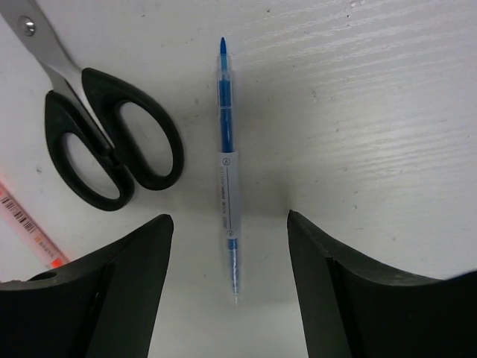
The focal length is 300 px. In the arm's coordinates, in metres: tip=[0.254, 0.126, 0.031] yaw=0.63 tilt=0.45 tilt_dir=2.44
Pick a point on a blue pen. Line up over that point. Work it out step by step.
Blue pen: pixel (229, 156)
Spot straight below the gripper: (231, 212)
Gap right in the picture ≈ 0.000 m
Gap up in the picture ≈ 0.032 m
Picture right, in the arm's axes = (cos(yaw), sin(yaw)) = (cos(0.63), sin(0.63)) = (0.808, 0.589)
Picture up, in the arm's axes = (-sin(yaw), cos(yaw)) = (-0.589, 0.808)
Move = gap right × picture right + gap up × picture up = 0.000 × (0.808, 0.589) + 0.032 × (-0.589, 0.808) = (-0.019, 0.026) m
Target = tip + move = (0.254, 0.126) + (-0.019, 0.026) = (0.235, 0.152) m
Distance to move = √((-0.019)² + 0.026²) = 0.032 m
Already lined up (within 0.02 m)? 0.032 ≥ 0.02, so no
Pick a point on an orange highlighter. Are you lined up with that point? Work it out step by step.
Orange highlighter: pixel (12, 212)
Spot straight below the gripper: (231, 212)
Gap right in the picture ≈ -0.126 m
Gap up in the picture ≈ -0.005 m
Picture right, in the arm's axes = (cos(yaw), sin(yaw)) = (cos(0.63), sin(0.63)) = (0.808, 0.589)
Picture up, in the arm's axes = (-sin(yaw), cos(yaw)) = (-0.589, 0.808)
Move = gap right × picture right + gap up × picture up = -0.126 × (0.808, 0.589) + (-0.005) × (-0.589, 0.808) = (-0.099, -0.078) m
Target = tip + move = (0.254, 0.126) + (-0.099, -0.078) = (0.155, 0.048) m
Distance to move = √((-0.099)² + (-0.078)²) = 0.126 m
Lined up (within 0.02 m)? 0.126 ≥ 0.02, so no
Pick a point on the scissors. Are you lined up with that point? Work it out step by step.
Scissors: pixel (86, 97)
Spot straight below the gripper: (231, 212)
Gap right in the picture ≈ -0.061 m
Gap up in the picture ≈ 0.061 m
Picture right, in the arm's axes = (cos(yaw), sin(yaw)) = (cos(0.63), sin(0.63)) = (0.808, 0.589)
Picture up, in the arm's axes = (-sin(yaw), cos(yaw)) = (-0.589, 0.808)
Move = gap right × picture right + gap up × picture up = -0.061 × (0.808, 0.589) + 0.061 × (-0.589, 0.808) = (-0.085, 0.013) m
Target = tip + move = (0.254, 0.126) + (-0.085, 0.013) = (0.169, 0.139) m
Distance to move = √((-0.085)² + 0.013²) = 0.086 m
Lined up (within 0.02 m)? 0.086 ≥ 0.02, so no
